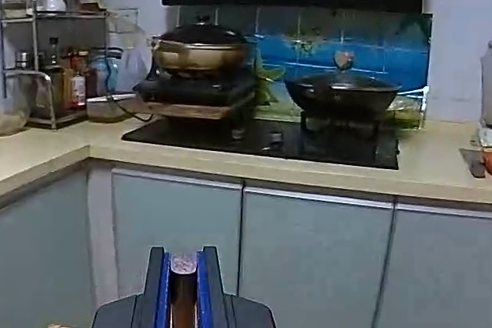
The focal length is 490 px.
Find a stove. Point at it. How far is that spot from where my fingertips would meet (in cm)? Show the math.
Where the fingertips would meet: pixel (187, 279), depth ~ 12.9 cm
Stove: pixel (312, 138), depth ~ 134.2 cm
Forward = object depth - fingertip depth = 134.2 - 12.9 = 121.3 cm
Right of the fingertips ~ 36.3 cm
Down from the fingertips ~ -5.4 cm
Straight-line distance = sqrt(forward**2 + right**2 + down**2) = sqrt(121.3**2 + 36.3**2 + (-5.4)**2) = 126.7 cm
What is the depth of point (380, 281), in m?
1.082
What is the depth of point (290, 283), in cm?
117.6
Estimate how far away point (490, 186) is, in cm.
94.7
